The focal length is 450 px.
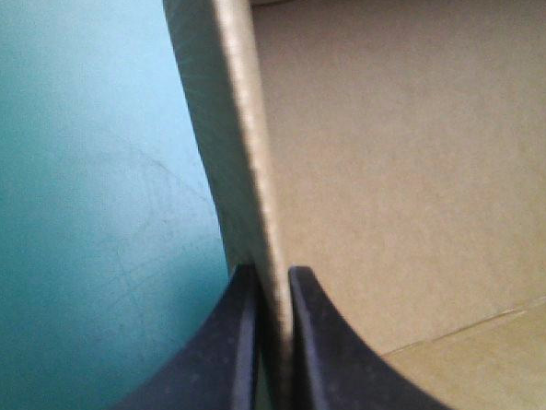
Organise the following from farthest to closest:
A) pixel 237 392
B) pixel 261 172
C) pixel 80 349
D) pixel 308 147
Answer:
pixel 80 349 > pixel 308 147 > pixel 261 172 > pixel 237 392

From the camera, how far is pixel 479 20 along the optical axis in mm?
207

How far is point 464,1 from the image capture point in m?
0.204

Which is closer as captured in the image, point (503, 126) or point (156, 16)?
point (503, 126)

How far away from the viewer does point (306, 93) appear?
195mm

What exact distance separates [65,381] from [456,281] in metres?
0.257

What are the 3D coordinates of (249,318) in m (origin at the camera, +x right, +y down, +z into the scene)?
(-0.004, 0.022, 0.090)

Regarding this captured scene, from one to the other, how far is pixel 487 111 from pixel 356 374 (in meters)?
0.180

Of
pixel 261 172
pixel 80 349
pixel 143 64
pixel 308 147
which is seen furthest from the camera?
pixel 143 64

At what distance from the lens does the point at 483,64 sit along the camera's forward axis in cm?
21.0

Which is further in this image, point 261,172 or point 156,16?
point 156,16

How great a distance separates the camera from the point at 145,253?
35.1cm

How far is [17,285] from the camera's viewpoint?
325 mm

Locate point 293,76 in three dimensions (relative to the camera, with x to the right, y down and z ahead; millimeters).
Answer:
(9, -55, 193)

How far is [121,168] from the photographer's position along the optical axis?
369 mm

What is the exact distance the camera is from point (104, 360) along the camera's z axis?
1.058 feet

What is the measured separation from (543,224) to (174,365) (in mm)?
211

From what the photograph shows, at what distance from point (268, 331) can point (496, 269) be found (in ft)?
0.517

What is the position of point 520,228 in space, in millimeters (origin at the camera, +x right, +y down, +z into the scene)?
(119, 11, 222)

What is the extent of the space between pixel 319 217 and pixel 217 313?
0.113 meters

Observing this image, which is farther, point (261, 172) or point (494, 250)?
point (494, 250)

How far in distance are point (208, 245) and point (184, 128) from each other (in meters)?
0.106

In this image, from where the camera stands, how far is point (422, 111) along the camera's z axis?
0.206 metres
